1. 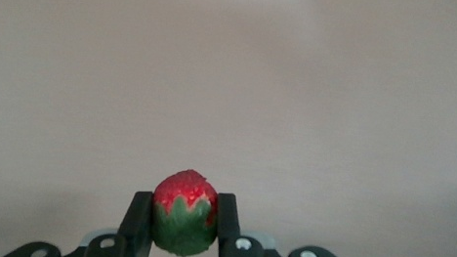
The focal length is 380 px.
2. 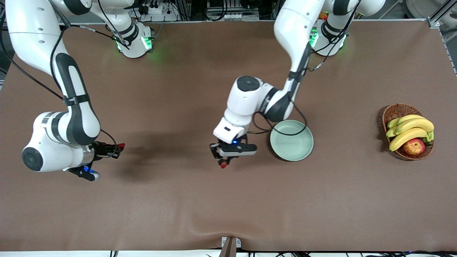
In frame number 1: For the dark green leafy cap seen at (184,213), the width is 25 millimeters.
